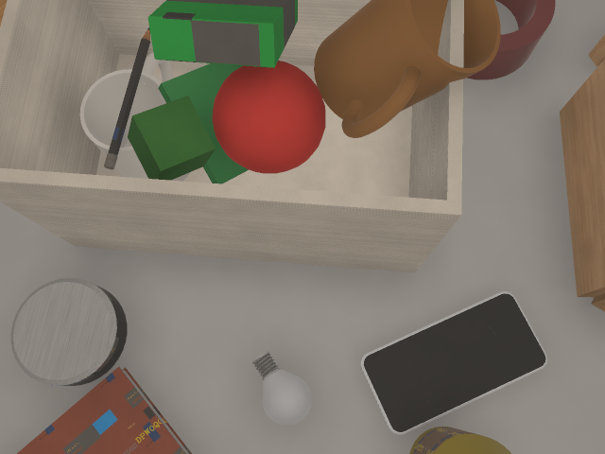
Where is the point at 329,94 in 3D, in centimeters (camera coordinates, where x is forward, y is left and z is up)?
(41.7, -1.9, 9.5)

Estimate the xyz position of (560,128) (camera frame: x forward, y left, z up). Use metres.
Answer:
(0.534, -0.236, 0.090)

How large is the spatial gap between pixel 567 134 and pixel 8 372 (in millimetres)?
523

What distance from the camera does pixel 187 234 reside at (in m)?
0.438

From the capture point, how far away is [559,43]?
55.7cm

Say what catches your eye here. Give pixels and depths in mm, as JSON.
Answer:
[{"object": "phone", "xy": [453, 362], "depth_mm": 472}, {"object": "pencil", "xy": [128, 101], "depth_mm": 433}, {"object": "mug", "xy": [397, 54], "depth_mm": 351}, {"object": "block", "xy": [170, 140], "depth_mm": 390}]

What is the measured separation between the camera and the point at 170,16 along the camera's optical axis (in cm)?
35.7

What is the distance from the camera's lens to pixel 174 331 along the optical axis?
0.493 m

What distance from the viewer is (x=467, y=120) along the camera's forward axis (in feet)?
1.766

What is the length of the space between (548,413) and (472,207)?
0.180m

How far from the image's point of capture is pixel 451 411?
0.463m

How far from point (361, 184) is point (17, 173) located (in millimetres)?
281

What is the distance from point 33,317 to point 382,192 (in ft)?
1.011

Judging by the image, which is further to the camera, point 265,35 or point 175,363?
point 175,363

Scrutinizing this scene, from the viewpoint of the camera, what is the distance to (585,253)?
0.475m

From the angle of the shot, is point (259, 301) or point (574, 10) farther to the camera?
point (574, 10)

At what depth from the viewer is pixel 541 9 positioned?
0.513 m

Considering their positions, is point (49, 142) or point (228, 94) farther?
point (49, 142)
